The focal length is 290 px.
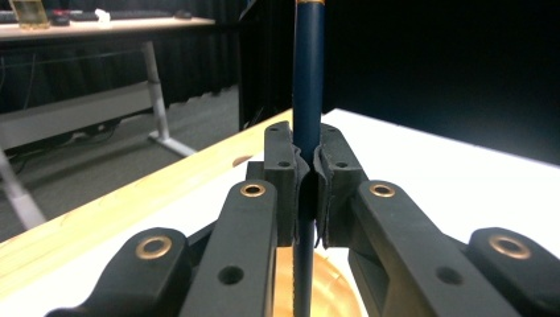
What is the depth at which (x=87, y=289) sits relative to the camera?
226 mm

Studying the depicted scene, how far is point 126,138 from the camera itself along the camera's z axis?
186.7 cm

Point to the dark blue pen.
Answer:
(307, 85)

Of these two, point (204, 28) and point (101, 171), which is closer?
point (204, 28)

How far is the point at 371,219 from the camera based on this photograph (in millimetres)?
64

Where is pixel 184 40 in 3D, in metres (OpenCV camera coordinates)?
(-0.730, -0.901, 2.171)

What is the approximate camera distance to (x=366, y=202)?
68mm

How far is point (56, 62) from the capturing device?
1.366 m

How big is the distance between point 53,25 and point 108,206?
987 mm

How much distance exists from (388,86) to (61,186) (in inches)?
61.02

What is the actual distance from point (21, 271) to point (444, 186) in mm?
461

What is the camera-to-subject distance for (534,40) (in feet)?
1.540

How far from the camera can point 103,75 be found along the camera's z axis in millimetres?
1557

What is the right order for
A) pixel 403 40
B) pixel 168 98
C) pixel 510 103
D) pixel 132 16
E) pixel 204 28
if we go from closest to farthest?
pixel 510 103
pixel 403 40
pixel 204 28
pixel 132 16
pixel 168 98

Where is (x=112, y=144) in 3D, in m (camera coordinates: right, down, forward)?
(-1.051, -0.089, 1.792)

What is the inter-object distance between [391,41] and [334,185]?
676 millimetres

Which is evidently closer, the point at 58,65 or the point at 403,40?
the point at 403,40

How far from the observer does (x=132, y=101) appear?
64.55 inches
